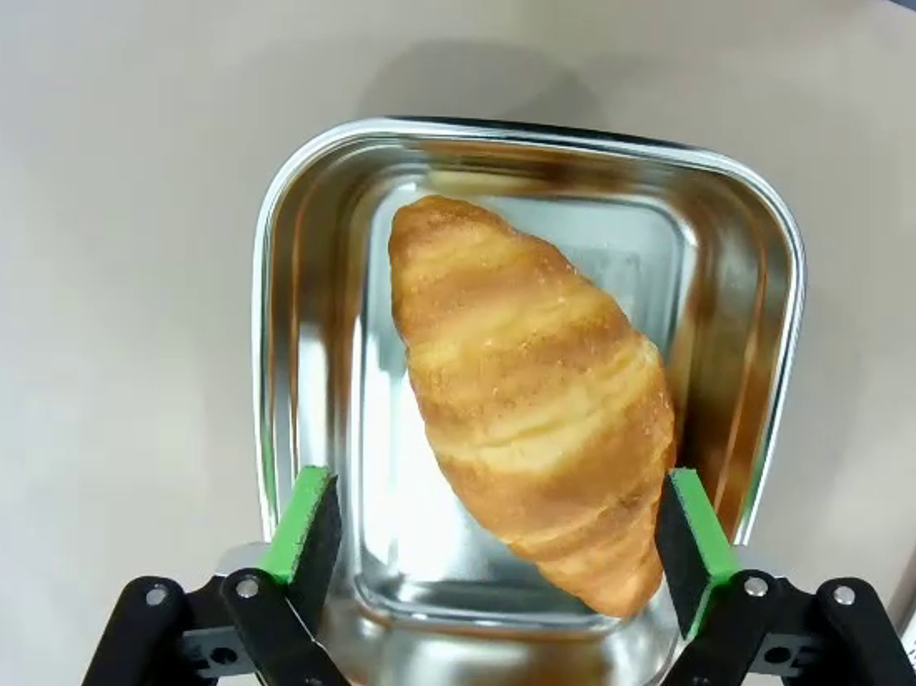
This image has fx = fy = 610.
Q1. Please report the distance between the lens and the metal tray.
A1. 6.0 in

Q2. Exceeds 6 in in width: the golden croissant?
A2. No

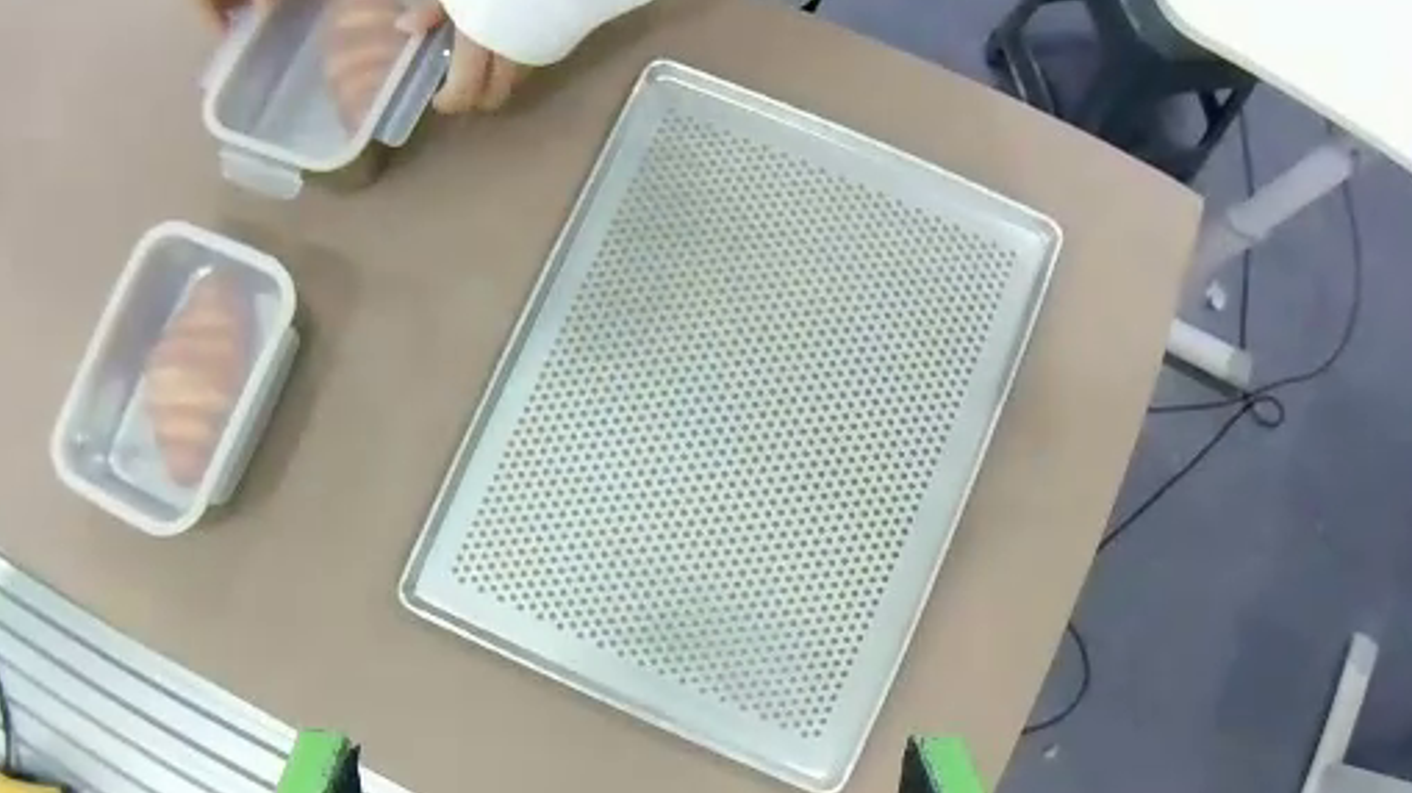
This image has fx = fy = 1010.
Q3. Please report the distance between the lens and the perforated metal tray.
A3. 25.0 in

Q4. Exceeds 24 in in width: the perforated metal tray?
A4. No

